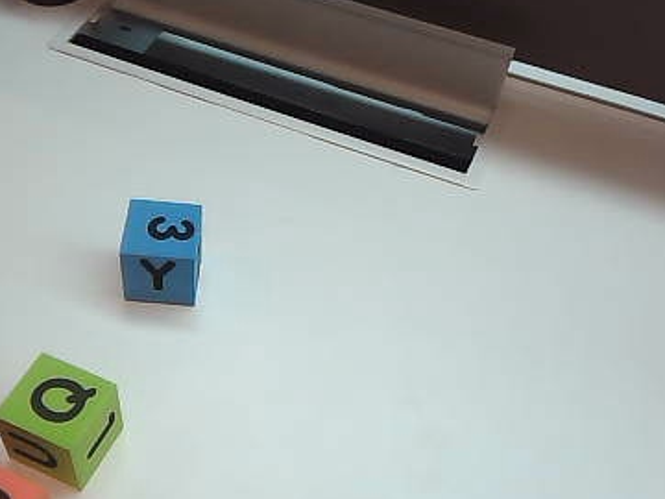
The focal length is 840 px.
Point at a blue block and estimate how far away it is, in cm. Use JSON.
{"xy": [161, 252], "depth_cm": 55.1}
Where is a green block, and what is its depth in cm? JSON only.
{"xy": [58, 420], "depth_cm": 47.3}
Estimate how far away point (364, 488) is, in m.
0.511
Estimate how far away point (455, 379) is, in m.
0.561
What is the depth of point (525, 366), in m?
0.569
